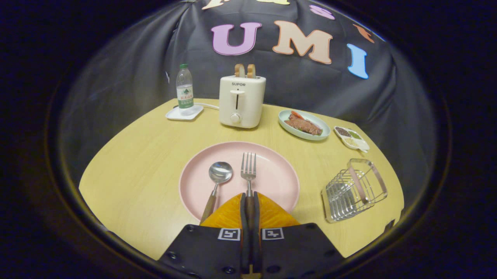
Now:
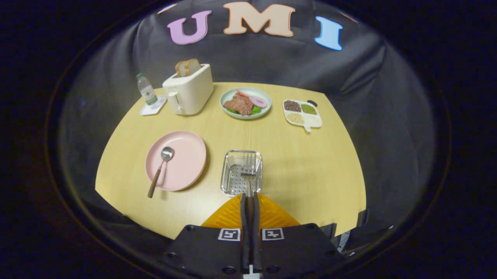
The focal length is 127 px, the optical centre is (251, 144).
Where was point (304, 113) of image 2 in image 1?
[354, 138]
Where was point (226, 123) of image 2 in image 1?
[293, 143]
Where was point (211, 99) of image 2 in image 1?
[264, 118]
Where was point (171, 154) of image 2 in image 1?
[230, 173]
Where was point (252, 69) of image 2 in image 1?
[295, 95]
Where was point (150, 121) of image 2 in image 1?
[182, 127]
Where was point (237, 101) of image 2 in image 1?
[300, 121]
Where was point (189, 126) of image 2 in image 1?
[247, 141]
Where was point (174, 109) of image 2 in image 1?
[223, 117]
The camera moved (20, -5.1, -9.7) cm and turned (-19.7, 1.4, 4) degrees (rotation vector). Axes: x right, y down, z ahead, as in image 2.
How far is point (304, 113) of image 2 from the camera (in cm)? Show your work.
In image 1: (354, 138)
Lens distortion: too large to triangulate
Depth by eye ~ 47.6 cm
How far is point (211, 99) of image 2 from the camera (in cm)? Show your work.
In image 1: (264, 118)
Lens distortion: too large to triangulate
Depth by eye ~ 52.2 cm
